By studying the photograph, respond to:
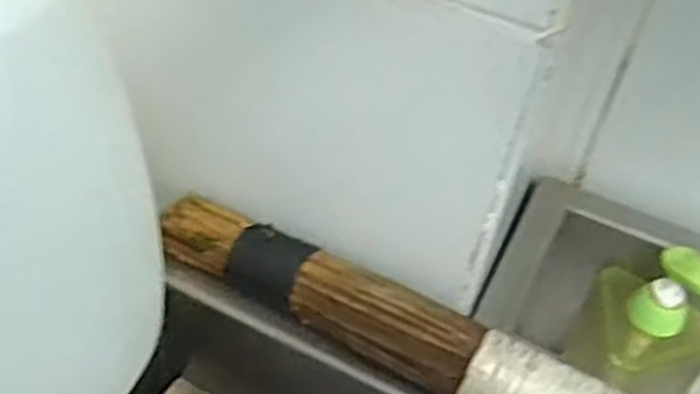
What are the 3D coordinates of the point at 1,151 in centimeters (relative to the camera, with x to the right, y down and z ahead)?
(-14.3, -1.9, 37.0)

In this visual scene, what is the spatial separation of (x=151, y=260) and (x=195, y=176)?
3.91 inches

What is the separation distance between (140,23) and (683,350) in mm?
431

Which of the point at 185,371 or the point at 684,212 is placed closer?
the point at 185,371

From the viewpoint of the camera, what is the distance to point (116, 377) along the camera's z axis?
18.60 inches

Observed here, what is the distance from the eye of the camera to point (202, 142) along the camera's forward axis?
1.818ft

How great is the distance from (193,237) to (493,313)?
0.201 m

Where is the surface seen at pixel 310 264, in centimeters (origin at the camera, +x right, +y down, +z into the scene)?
(-2.3, 3.9, 52.4)

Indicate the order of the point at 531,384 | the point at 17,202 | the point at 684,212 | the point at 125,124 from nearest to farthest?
the point at 17,202, the point at 125,124, the point at 531,384, the point at 684,212

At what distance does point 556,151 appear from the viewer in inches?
26.90

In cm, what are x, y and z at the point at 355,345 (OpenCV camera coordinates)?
(0.3, 8.4, 51.7)

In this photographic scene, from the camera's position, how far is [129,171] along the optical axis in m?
0.441

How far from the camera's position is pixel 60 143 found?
0.395m

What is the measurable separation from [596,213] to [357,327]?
0.777 ft

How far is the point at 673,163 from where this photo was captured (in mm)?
683

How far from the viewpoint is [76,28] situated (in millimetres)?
383

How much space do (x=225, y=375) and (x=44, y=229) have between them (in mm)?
243

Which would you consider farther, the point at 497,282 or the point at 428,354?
the point at 497,282

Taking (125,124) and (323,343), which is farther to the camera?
(323,343)

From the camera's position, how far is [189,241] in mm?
546

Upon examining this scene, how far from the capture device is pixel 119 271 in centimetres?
45.4

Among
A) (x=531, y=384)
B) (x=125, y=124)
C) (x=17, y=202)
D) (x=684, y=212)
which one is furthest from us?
(x=684, y=212)

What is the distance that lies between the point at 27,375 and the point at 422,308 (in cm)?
21.0
